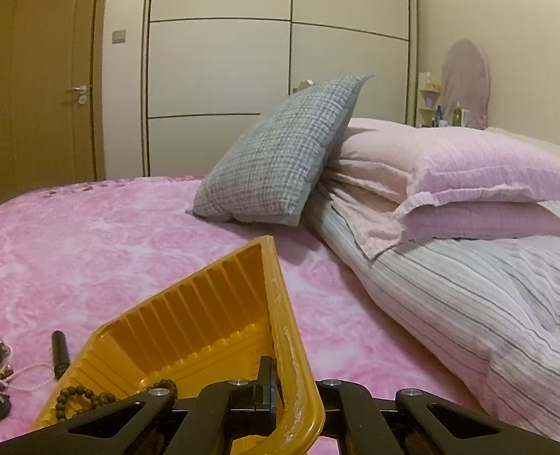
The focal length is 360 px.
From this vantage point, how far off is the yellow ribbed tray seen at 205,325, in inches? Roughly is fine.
Around 13in.
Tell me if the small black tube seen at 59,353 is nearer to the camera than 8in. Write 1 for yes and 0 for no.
0
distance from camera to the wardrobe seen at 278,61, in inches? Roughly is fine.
The depth is 84in.
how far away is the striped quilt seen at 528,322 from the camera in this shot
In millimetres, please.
I'd estimate 247mm.
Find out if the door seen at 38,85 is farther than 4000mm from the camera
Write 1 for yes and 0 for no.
0
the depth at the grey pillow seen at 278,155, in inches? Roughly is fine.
Maybe 27in.
